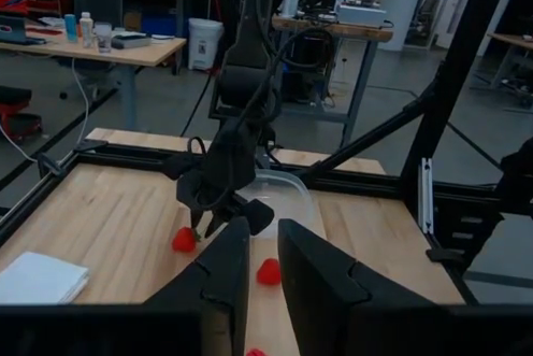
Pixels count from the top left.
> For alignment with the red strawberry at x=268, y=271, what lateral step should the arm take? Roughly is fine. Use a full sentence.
Seen from the wrist camera, the red strawberry at x=268, y=271 is offset from the fingertips by 43mm to the right.
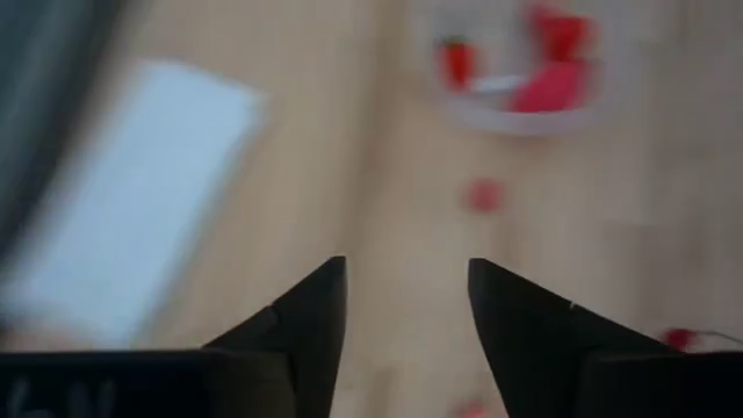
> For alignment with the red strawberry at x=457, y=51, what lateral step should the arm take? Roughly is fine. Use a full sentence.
Seen from the wrist camera, the red strawberry at x=457, y=51 is offset from the fingertips by 70mm to the right.
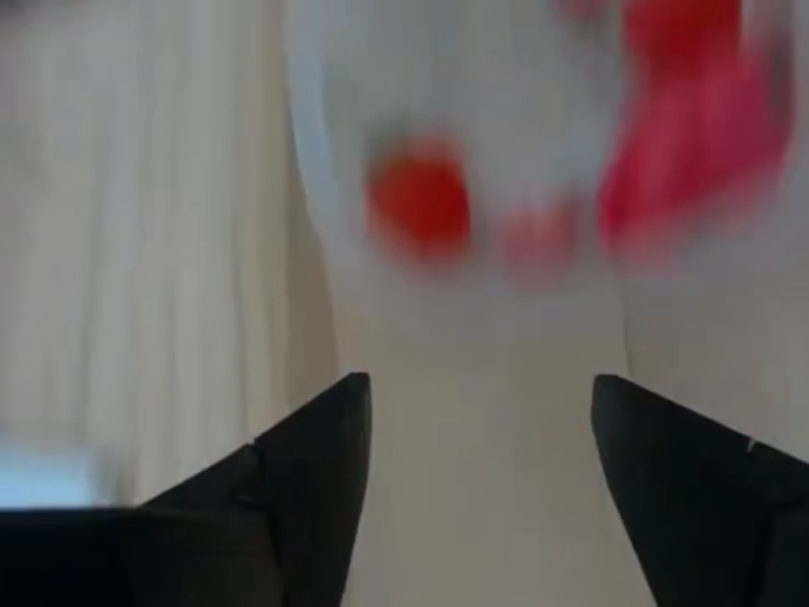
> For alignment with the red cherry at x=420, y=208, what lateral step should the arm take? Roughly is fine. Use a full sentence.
Seen from the wrist camera, the red cherry at x=420, y=208 is offset from the fingertips by 16mm to the left.
